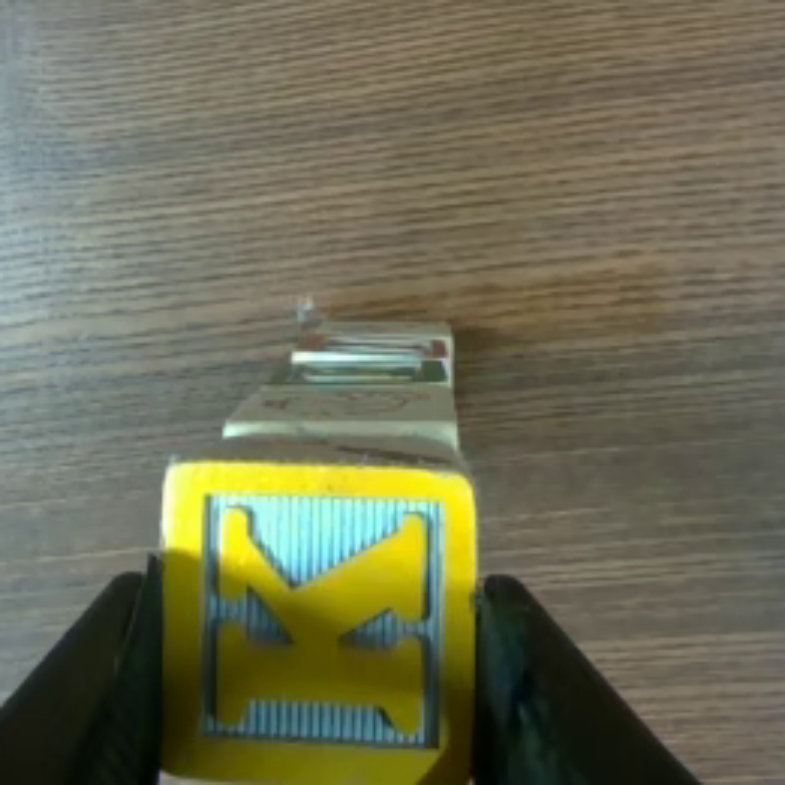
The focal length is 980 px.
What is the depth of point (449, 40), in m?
0.239
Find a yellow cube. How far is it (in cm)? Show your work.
Location: (320, 554)
Edges: (166, 623), (473, 631)
Size in pixels = sqrt((473 - 166)^2 + (631 - 623)^2) = 307 px
Actual size: about 2.8 cm
Depth = focal length * actual size / size in pixels = 980 * 2.8 / 307 = 8.9 cm
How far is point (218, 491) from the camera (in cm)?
8.9
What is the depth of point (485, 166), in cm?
23.9
